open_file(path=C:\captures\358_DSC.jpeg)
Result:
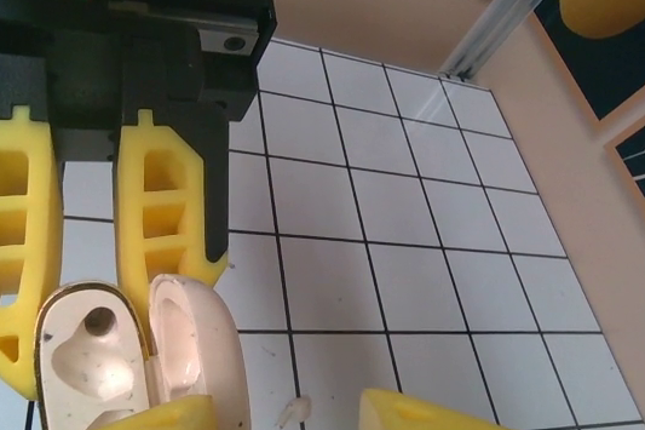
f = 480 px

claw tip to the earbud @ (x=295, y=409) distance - 0.31 metres
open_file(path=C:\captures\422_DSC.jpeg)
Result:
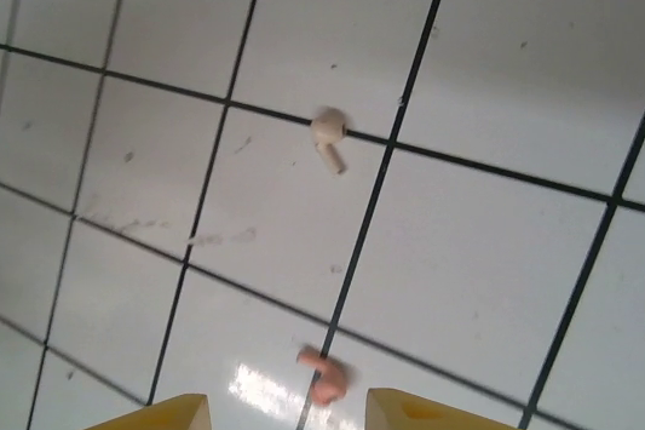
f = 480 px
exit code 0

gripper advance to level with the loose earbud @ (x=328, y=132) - 0.18 metres
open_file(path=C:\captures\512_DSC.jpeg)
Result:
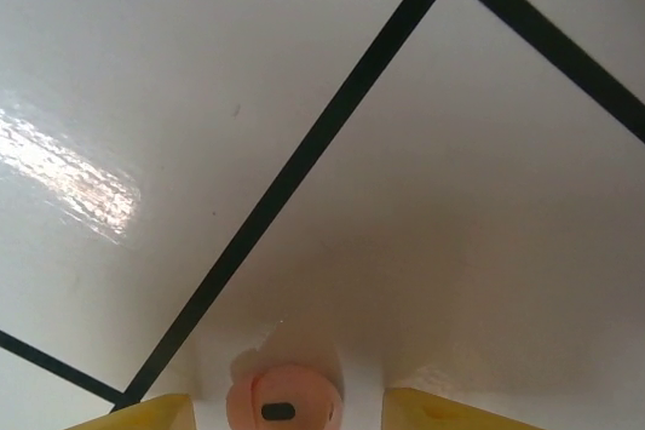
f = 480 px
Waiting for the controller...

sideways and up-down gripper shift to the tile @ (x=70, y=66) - left: 0.03 metres; up: 0.06 metres
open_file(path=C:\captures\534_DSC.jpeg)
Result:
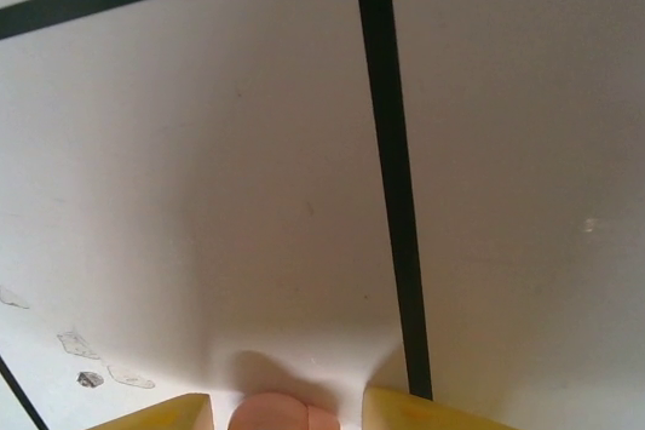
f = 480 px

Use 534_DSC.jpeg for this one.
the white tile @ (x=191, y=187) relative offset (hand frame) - left: 0.02 metres; up: 0.05 metres; forward: 0.00 metres
